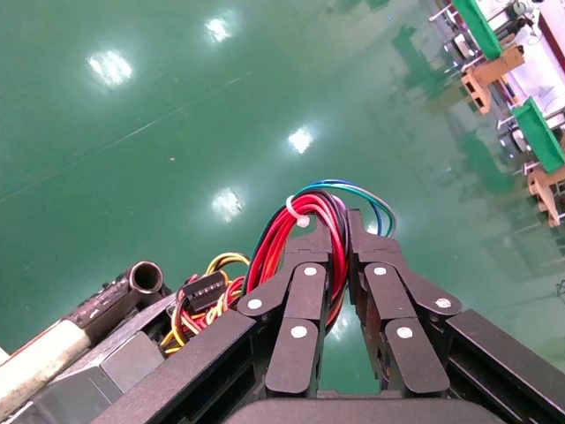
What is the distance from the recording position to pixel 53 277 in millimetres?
1121

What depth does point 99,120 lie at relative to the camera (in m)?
1.385

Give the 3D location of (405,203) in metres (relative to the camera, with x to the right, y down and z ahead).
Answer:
(0.805, -0.055, 2.460)

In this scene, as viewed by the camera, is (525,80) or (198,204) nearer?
(198,204)

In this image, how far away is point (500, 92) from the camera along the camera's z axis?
4.775 m

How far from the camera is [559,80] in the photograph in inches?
195.35

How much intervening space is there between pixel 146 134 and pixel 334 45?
167.0 cm

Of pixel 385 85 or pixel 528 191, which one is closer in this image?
pixel 385 85

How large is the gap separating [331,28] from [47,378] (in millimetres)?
2829

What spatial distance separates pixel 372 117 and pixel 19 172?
2.052 m

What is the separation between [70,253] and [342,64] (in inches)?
82.16

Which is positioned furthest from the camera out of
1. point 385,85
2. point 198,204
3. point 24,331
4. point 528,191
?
point 528,191

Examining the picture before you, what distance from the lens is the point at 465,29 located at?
450.8 centimetres

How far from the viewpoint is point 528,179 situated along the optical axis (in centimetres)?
440.9

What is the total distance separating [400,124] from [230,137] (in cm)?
157.4

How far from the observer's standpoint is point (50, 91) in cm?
132.1

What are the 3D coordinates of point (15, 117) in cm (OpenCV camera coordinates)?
(-80.5, -28.4, 122.4)

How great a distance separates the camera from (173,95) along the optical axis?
5.346 feet

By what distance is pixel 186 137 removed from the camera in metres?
1.591

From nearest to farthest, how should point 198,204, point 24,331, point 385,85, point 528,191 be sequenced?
point 24,331 → point 198,204 → point 385,85 → point 528,191

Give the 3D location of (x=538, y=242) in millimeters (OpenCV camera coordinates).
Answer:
(2708, 323, 3857)

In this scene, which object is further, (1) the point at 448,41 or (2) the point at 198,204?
(1) the point at 448,41

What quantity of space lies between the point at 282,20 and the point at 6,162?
1750 millimetres
